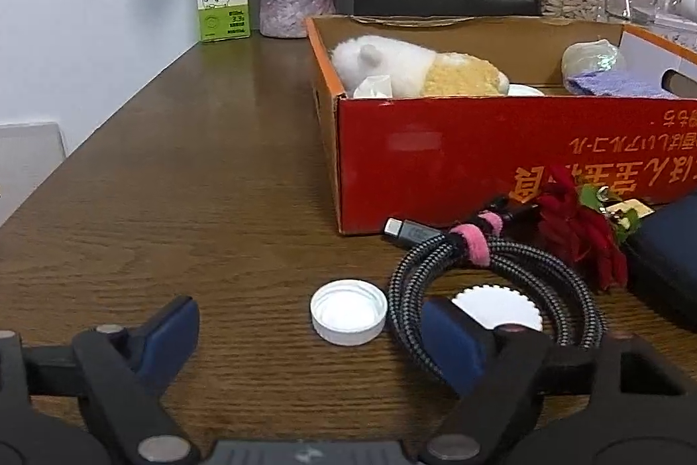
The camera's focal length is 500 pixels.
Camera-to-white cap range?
7.6 in
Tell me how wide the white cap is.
1.2 in
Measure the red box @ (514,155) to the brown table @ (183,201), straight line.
7.4 in
